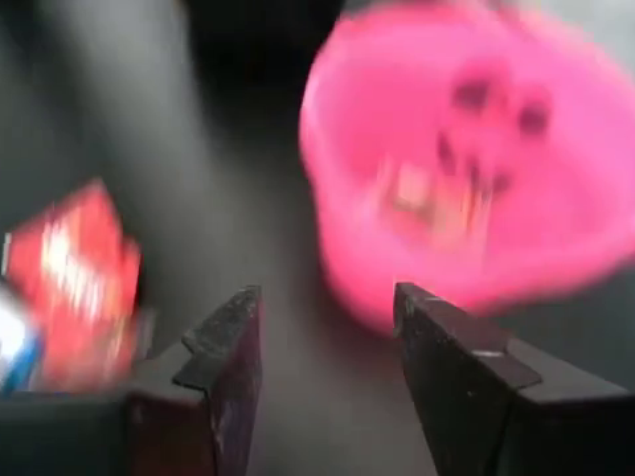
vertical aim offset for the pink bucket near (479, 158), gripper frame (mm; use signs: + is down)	-7
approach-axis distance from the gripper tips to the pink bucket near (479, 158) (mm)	173
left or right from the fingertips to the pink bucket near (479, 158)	right
